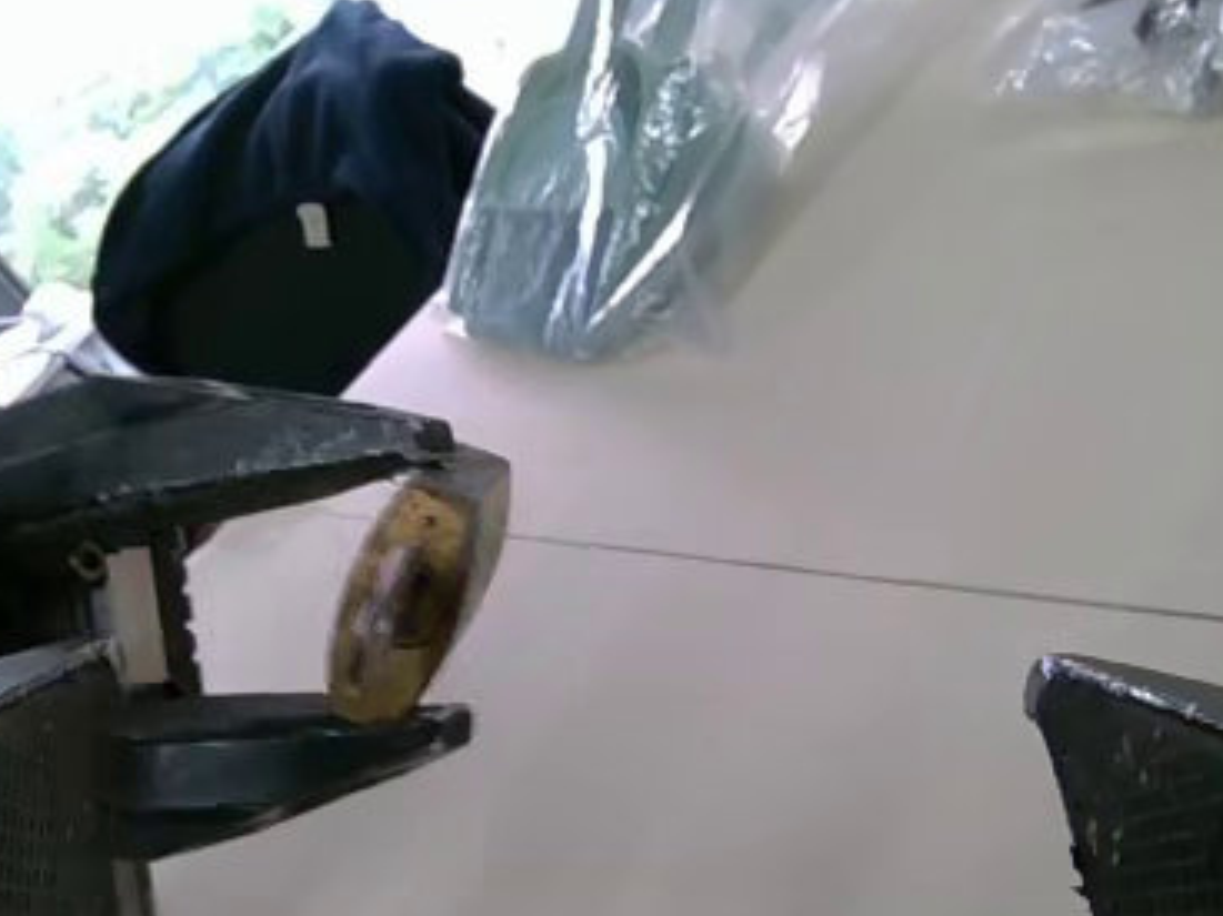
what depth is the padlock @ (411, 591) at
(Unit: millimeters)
127
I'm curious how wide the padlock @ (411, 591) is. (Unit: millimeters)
13
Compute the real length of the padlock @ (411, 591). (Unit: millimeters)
30
